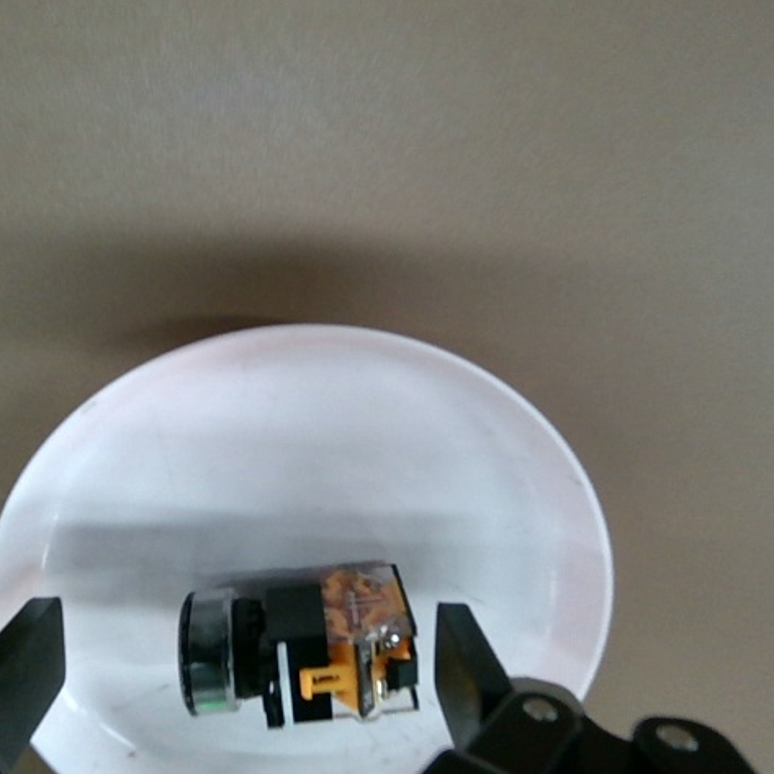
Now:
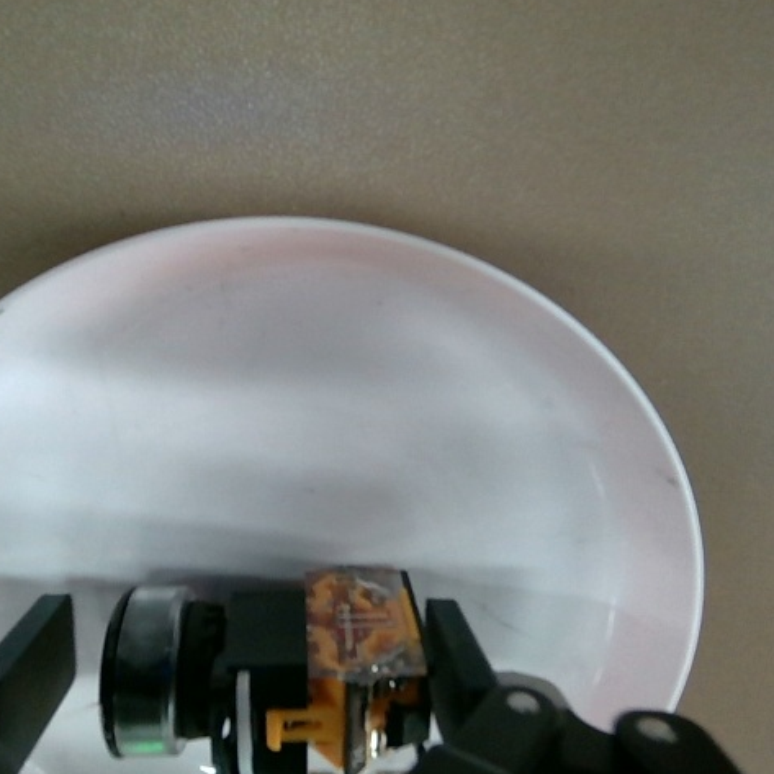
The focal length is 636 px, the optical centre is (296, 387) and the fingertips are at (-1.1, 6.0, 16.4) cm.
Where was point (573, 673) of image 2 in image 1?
[530, 631]
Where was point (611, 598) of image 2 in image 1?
[550, 570]
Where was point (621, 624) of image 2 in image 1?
[559, 590]
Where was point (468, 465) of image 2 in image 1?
[434, 480]
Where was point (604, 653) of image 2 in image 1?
[550, 614]
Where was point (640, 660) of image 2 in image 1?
[576, 618]
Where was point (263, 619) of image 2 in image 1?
[291, 607]
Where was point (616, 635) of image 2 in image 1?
[557, 599]
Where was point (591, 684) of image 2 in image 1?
[544, 638]
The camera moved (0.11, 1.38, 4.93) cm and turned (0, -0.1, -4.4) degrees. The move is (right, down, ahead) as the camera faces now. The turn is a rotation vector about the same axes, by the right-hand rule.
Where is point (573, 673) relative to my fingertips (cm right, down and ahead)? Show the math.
Match in image 1: (530, 631)
Lens distortion: small
With the camera's turn undone = (530, 631) rotated by (0, 0.1, 4.4) degrees = (512, 648)
Parallax in x = 512 - 573 = -61 px
Pixels from centre = 512 - 296 = 216 px
Depth = (focal length * move right - pixels from centre * move ahead) / parallax = (636 * 0.11 - 216 * 4.93) / (-61) = (69.96 - 1064.88) / (-61) = -994.92 / (-61) = 16.3 cm
Right of the camera = (x - centre x) * depth / focal length = (573 - 296) * 16.3 / 636 = 7.1 cm
Down from the camera = (y - centre y) * depth / focal length = (673 - 387) * 16.3 / 636 = 7.3 cm
Offset = (right, down, depth) - fingertips = (7.1, 7.3, 16.3) - (-1.1, 6.0, 16.4) = (8.2, 1.3, -0.1) cm
Between the fingers? no
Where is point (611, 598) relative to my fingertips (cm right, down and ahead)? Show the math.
Match in image 1: (550, 570)
Lens distortion: small
With the camera's turn undone = (550, 570) rotated by (0, 0.1, 4.4) degrees = (536, 589)
Parallax in x = 536 - 611 = -75 px
Pixels from centre = 536 - 296 = 240 px
Depth = (focal length * move right - pixels from centre * move ahead) / parallax = (636 * 0.11 - 240 * 4.93) / (-75) = (69.96 - 1183.2) / (-75) = -1113.24 / (-75) = 14.8 cm
Right of the camera = (x - centre x) * depth / focal length = (611 - 296) * 14.8 / 636 = 7.3 cm
Down from the camera = (y - centre y) * depth / focal length = (598 - 387) * 14.8 / 636 = 4.9 cm
Offset = (right, down, depth) - fingertips = (7.3, 4.9, 14.8) - (-1.1, 6.0, 16.4) = (8.4, -1.1, -1.6) cm
Between the fingers? no
